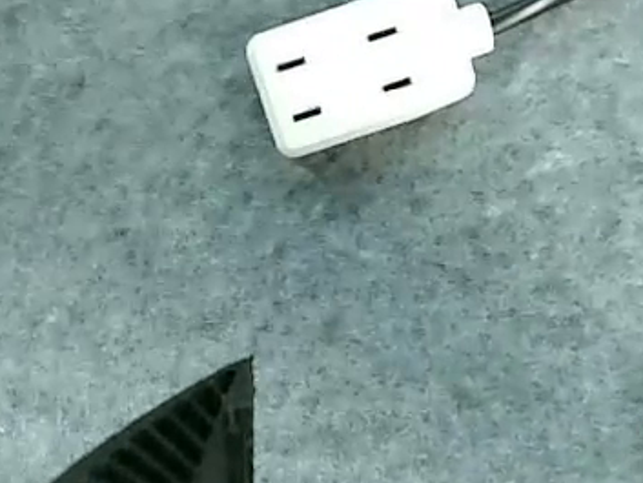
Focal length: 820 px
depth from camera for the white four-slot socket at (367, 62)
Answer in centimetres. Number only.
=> 18.9
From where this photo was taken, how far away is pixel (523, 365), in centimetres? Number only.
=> 21.8
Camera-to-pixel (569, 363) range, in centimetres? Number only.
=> 21.7
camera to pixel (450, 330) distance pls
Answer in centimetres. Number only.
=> 21.8
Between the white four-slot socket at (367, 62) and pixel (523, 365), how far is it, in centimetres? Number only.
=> 9.0
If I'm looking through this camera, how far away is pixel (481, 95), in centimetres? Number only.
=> 20.8
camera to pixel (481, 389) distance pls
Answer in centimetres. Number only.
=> 21.9
